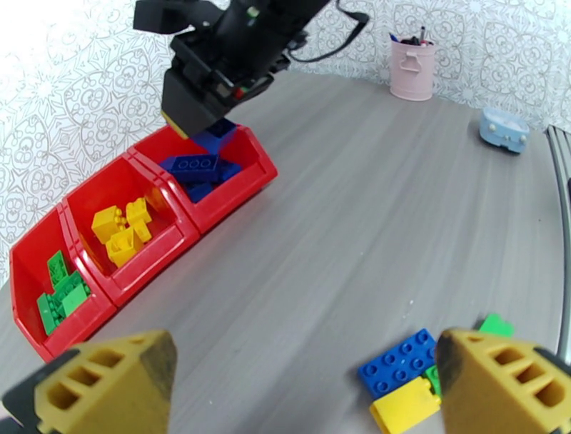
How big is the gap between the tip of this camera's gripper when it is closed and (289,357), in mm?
154

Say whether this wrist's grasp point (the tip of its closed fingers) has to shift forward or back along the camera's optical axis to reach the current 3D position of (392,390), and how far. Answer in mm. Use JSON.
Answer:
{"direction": "forward", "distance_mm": 87}

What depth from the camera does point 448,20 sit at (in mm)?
470

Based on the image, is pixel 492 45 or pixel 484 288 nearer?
pixel 484 288

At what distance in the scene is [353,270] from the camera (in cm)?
28.0

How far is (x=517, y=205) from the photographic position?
0.307 metres

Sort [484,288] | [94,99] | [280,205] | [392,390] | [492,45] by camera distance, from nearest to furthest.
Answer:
1. [392,390]
2. [484,288]
3. [280,205]
4. [94,99]
5. [492,45]

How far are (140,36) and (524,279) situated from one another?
710 millimetres

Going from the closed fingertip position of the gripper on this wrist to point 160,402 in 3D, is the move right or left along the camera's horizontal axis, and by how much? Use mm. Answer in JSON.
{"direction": "left", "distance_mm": 49}

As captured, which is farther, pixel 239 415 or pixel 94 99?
pixel 94 99

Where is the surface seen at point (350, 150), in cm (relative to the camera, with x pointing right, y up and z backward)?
(7.6, 8.4, -42.3)

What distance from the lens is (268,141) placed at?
466 mm

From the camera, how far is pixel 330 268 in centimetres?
28.5

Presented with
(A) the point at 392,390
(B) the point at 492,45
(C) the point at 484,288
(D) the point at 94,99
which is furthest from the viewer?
(B) the point at 492,45

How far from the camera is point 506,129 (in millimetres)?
364

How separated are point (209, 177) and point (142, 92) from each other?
0.311 metres

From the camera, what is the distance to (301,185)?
37.8cm

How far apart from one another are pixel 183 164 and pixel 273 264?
0.595 ft

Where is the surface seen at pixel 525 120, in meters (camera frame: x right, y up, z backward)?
(0.513, 0.198, -0.493)

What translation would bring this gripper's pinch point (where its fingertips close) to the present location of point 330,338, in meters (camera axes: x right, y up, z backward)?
(0.025, -0.061, -0.143)

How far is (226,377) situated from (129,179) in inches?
11.67

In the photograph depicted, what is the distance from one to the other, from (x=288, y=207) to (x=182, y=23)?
236mm

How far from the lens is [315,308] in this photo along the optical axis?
0.257 meters

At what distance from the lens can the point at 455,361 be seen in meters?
0.076

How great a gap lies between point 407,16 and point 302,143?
1.346 ft

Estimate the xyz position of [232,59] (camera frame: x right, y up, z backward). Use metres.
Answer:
(-0.047, 0.106, -0.189)
